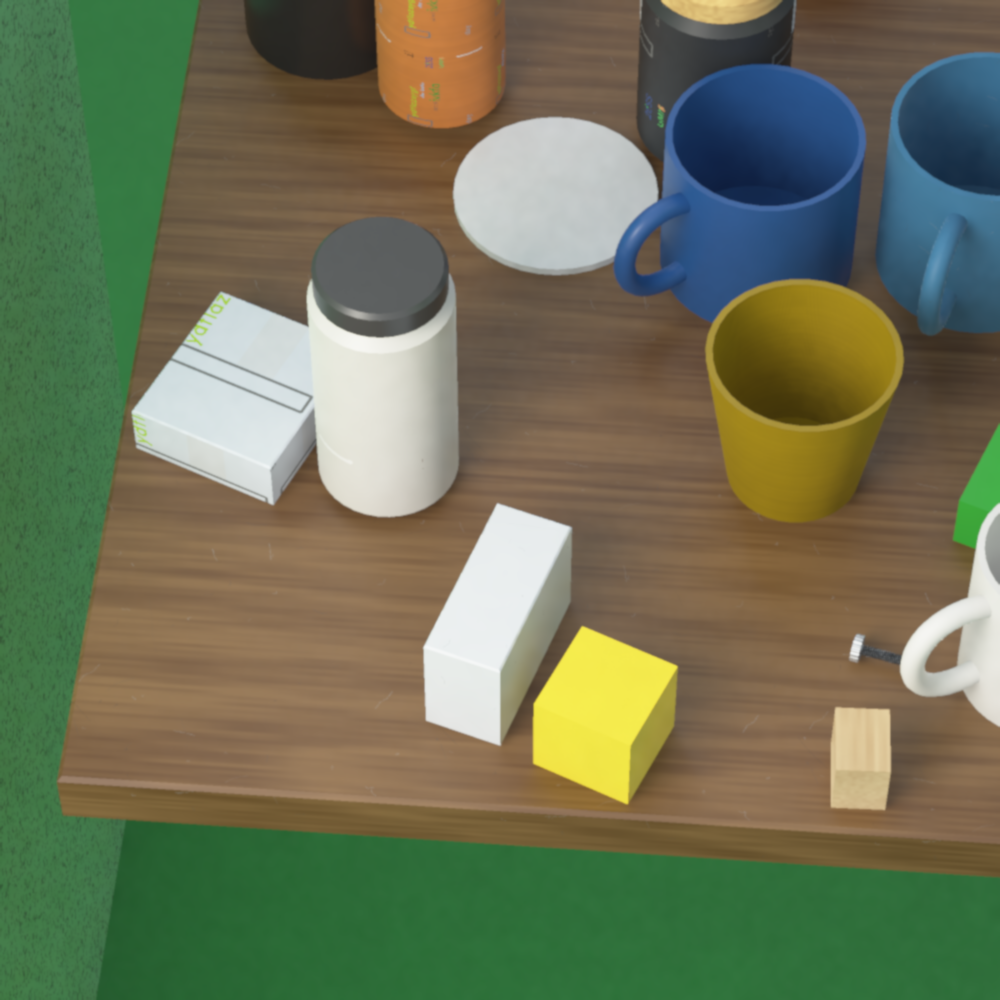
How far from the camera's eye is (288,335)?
1.637m

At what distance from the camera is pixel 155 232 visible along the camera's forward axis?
107.99 inches

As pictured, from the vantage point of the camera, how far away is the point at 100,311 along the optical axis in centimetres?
219.7

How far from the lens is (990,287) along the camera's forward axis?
1647 mm

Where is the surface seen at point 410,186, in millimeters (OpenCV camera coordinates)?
(-42, -149, 1728)

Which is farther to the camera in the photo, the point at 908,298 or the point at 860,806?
the point at 908,298

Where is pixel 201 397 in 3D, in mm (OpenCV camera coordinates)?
(-132, -45, 1616)

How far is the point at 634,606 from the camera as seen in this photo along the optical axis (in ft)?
5.182

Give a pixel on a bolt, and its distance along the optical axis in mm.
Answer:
(871, 652), 1555 mm

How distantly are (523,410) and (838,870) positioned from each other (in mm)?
835

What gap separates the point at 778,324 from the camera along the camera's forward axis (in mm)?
1599

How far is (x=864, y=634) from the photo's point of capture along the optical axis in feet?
5.151

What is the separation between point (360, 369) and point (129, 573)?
5.96 inches

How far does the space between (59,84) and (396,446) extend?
53.3 cm

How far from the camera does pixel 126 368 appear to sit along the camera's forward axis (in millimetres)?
2663

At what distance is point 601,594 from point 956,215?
9.11 inches

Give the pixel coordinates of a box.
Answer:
(234, 400)

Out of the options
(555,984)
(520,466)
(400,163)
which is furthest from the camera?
(555,984)

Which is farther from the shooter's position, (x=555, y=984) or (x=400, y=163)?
(x=555, y=984)
